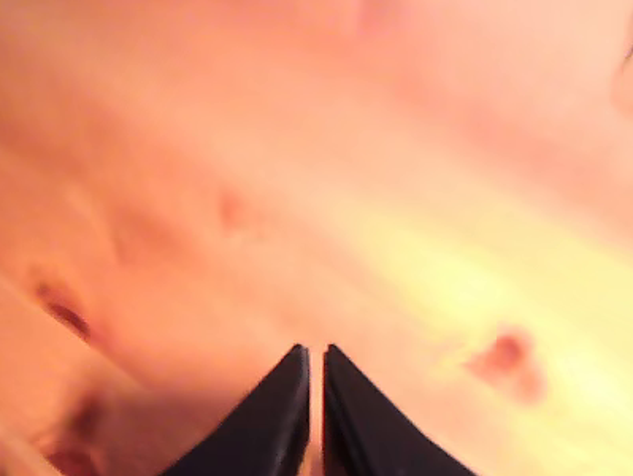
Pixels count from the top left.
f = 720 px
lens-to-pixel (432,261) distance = 0.357 m.
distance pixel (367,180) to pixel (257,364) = 0.113 m.
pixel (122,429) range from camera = 0.317 m.
